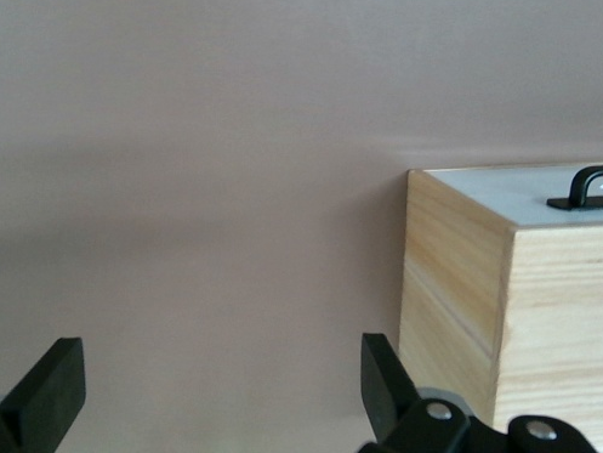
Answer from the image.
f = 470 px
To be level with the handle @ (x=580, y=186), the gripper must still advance 23.1 centimetres.
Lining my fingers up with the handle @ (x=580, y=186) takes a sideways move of 28.3 centimetres to the right.
